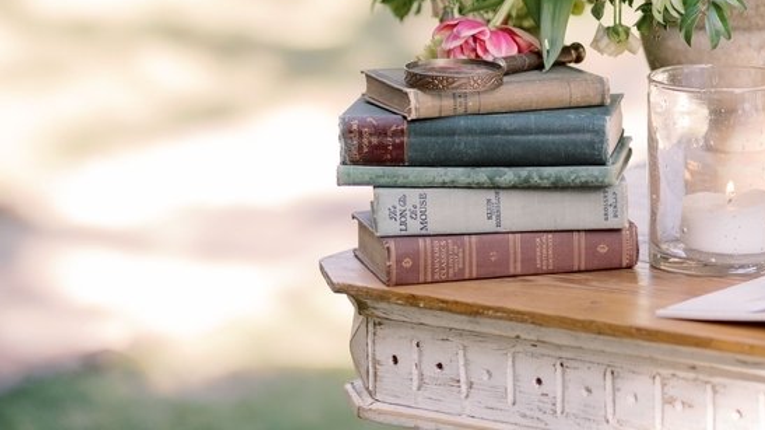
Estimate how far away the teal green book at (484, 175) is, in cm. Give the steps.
Opposite edges: (338, 184), (632, 154)
Physical size ≈ 21.4 cm
Apparent size = √((632 - 338)² + (184 - 154)²) = 296 px
Focal length ≈ 4100 px
Depth = focal length × physical size / apparent size = 4100 × 21.4 / 296 = 296.4 cm
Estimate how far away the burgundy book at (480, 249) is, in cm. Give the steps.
Opposite edges: (355, 249), (637, 258)
Physical size ≈ 20.6 cm
Apparent size = √((637 - 355)² + (258 - 249)²) = 282 px
Depth = focal length × physical size / apparent size = 4100 × 20.6 / 282 = 299.5 cm
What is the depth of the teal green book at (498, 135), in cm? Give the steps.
Opposite edges: (338, 133), (621, 130)
Physical size ≈ 20.6 cm
Apparent size = √((621 - 338)² + (133 - 130)²) = 283 px
Depth = focal length × physical size / apparent size = 4100 × 20.6 / 283 = 298.4 cm
